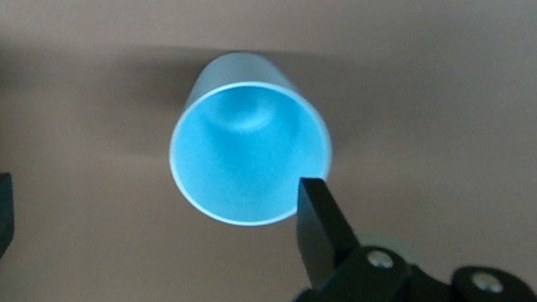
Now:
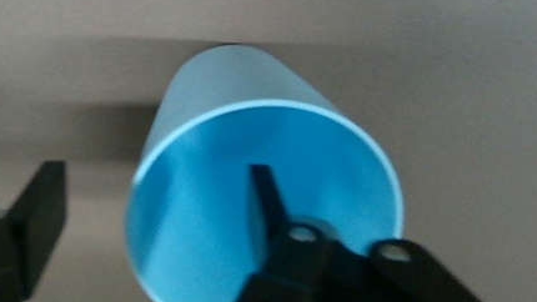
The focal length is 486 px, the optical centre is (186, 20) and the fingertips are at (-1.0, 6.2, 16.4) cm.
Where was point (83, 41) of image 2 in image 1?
[141, 48]
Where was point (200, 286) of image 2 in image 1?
[215, 198]
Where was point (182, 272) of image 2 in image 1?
[203, 185]
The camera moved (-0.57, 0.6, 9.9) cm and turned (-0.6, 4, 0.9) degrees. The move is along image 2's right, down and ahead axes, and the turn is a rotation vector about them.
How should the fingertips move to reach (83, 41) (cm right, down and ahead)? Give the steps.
Match in image 1: (141, 48)
Lens distortion: small
Without the rotation = (141, 48) rotated by (0.6, -4, -0.9) degrees = (107, 44)
Shift in x = 107 − 83 = 24 px
Pixels from centre = 107 − 186 = -79 px
Depth = (focal length × move right − pixels from centre × move ahead) ÷ shift = (486 × (-0.57) − (-79) × 9.9) ÷ 24 = (-277.02 − (-782.1)) ÷ 24 = 505.08 ÷ 24 = 21.0 cm
Right of the camera = (x − centre x) × depth ÷ focal length = (83 − 186) × 21.0 ÷ 486 = -4.5 cm
Down from the camera = (y − centre y) × depth ÷ focal length = (41 − 20) × 21.0 ÷ 486 = 0.9 cm
From the fingertips = (right, down, depth) − fingertips = (-4.5, 0.9, 21.0) − (-1.0, 6.2, 16.4) = (-3.5, -5.3, 4.6) cm
If I closed now, would that point be between the fingertips? no
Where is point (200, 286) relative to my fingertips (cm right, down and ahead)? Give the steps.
Match in image 1: (215, 198)
Lens distortion: small
Without the rotation = (215, 198) rotated by (0.6, -4, -0.9) degrees = (184, 192)
Shift in y = 192 − 286 = -94 px
Pixels from centre = 192 − 20 = 172 px
Depth = (focal length × move down − pixels from centre × move ahead) ÷ shift = (486 × 0.6 − 172 × 9.9) ÷ (-94) = (291.6 − 1702.8) ÷ (-94) = -1411.2 ÷ (-94) = 15.0 cm
Right of the camera = (x − centre x) × depth ÷ focal length = (200 − 186) × 15.0 ÷ 486 = 0.4 cm
Down from the camera = (y − centre y) × depth ÷ focal length = (286 − 20) × 15.0 ÷ 486 = 8.2 cm
From the fingertips = (right, down, depth) − fingertips = (0.4, 8.2, 15.0) − (-1.0, 6.2, 16.4) = (1.4, 2.0, -1.4) cm
If I closed now, would that point be between the fingertips? no
